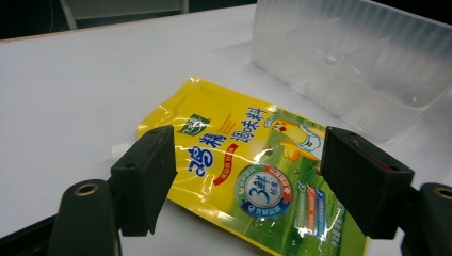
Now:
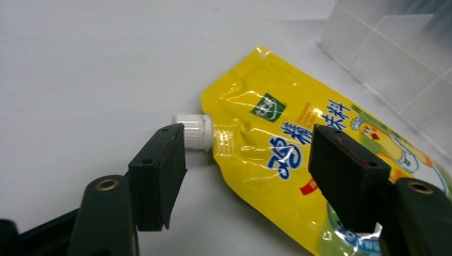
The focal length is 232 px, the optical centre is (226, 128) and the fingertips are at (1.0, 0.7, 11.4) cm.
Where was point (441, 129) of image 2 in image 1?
[356, 112]
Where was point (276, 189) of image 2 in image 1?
[195, 185]
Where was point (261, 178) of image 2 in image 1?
[183, 179]
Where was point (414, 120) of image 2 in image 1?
[336, 108]
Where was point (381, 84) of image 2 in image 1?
[302, 84]
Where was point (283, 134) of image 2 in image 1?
[198, 143]
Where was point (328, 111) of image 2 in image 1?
[247, 117]
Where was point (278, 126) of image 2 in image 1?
[197, 138]
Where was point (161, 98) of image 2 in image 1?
[110, 136]
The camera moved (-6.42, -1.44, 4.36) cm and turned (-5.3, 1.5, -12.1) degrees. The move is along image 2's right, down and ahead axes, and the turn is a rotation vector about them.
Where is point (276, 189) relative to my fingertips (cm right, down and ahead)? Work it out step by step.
In image 1: (195, 185)
Lens distortion: small
With the camera's turn undone = (195, 185) rotated by (5.3, -1.5, 12.1) degrees = (181, 155)
Parallax in x = 181 - 276 = -95 px
Pixels from centre = 181 - 226 = -45 px
Depth = (focal length · move right - pixels from centre · move ahead) / parallax = (232 · (-6.42) - (-45) · 4.36) / (-95) = (-1489.44 - (-196.2)) / (-95) = -1293.24 / (-95) = 13.6 cm
Right of the camera = (x - centre x) · depth / focal length = (276 - 226) · 13.6 / 232 = 2.9 cm
Down from the camera = (y - centre y) · depth / focal length = (189 - 128) · 13.6 / 232 = 3.6 cm
From the fingertips = (right, down, depth) - fingertips = (2.9, 3.6, 13.6) - (1.0, 0.7, 11.4) = (1.9, 2.9, 2.2) cm
Between the fingers? no
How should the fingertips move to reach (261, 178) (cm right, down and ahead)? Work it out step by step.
In image 1: (183, 179)
Lens distortion: small
With the camera's turn undone = (183, 179) rotated by (5.3, -1.5, 12.1) degrees = (170, 147)
Parallax in x = 170 - 261 = -91 px
Pixels from centre = 170 - 226 = -56 px
Depth = (focal length · move right - pixels from centre · move ahead) / parallax = (232 · (-6.42) - (-56) · 4.36) / (-91) = (-1489.44 - (-244.16)) / (-91) = -1245.28 / (-91) = 13.7 cm
Right of the camera = (x - centre x) · depth / focal length = (261 - 226) · 13.7 / 232 = 2.1 cm
Down from the camera = (y - centre y) · depth / focal length = (178 - 128) · 13.7 / 232 = 3.0 cm
From the fingertips = (right, down, depth) - fingertips = (2.1, 3.0, 13.7) - (1.0, 0.7, 11.4) = (1.1, 2.3, 2.3) cm
Between the fingers? no
